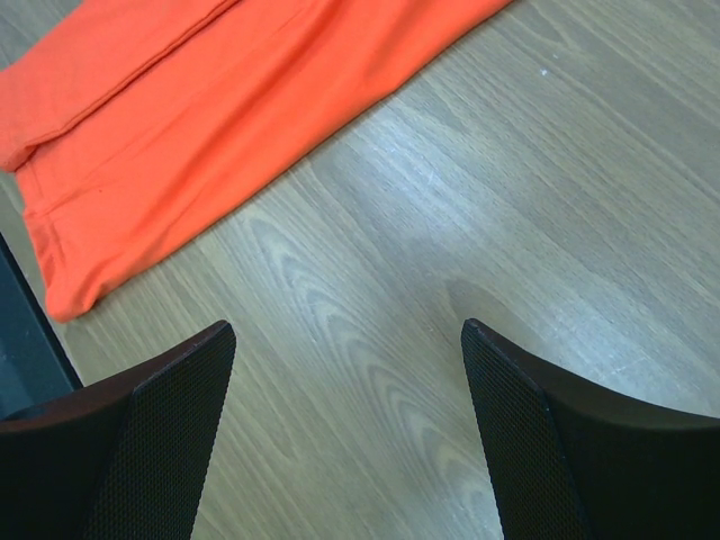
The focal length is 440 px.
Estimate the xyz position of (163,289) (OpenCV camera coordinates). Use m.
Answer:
(-0.143, 0.012, 0.316)

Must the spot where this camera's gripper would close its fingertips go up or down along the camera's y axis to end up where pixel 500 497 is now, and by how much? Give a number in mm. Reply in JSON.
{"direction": "down", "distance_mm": 37}

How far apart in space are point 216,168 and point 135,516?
0.260 meters

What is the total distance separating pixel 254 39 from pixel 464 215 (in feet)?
0.646

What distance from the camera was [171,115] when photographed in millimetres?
328

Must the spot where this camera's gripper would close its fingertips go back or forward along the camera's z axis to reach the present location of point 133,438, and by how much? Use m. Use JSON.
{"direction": "back", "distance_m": 0.065}

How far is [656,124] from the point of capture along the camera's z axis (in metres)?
0.230

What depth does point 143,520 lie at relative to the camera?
8.8 cm

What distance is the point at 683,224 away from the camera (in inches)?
8.72

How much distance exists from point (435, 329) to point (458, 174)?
91 mm

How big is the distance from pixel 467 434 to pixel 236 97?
0.265m

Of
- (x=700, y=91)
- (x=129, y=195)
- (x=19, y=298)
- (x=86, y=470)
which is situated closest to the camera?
(x=86, y=470)

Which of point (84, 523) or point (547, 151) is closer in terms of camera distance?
point (84, 523)

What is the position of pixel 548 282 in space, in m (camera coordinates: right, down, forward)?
(0.100, 0.006, 0.238)

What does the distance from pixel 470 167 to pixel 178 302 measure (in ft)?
0.712

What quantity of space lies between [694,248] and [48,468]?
0.873 ft

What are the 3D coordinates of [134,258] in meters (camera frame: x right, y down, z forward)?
(-0.164, -0.010, 0.315)

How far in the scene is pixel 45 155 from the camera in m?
0.361

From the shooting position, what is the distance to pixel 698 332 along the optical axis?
0.215 metres

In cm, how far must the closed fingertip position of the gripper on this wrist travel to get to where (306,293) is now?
13.6

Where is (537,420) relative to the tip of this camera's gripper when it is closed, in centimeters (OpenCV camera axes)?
(4.0, 0.9, -6.3)

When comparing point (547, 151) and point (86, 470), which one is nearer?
point (86, 470)

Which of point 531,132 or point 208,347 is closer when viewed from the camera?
point 208,347

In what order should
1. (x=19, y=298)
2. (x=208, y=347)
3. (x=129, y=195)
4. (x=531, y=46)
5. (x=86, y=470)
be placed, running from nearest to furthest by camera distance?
(x=86, y=470), (x=208, y=347), (x=531, y=46), (x=129, y=195), (x=19, y=298)

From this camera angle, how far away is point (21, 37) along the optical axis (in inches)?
15.44

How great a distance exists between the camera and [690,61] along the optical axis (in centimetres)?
22.8

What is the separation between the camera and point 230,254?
302 millimetres
